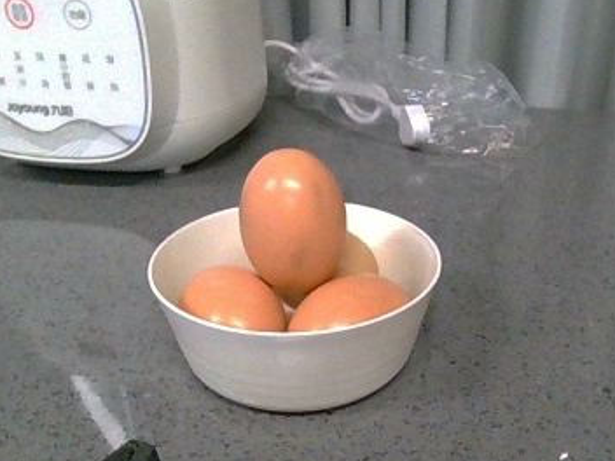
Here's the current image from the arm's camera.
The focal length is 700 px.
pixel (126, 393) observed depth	28.6 centimeters
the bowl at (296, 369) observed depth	24.8 centimeters
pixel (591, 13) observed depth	66.4 centimeters
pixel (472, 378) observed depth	28.7 centimeters
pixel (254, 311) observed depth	27.0 centimeters
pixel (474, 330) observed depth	32.2 centimeters
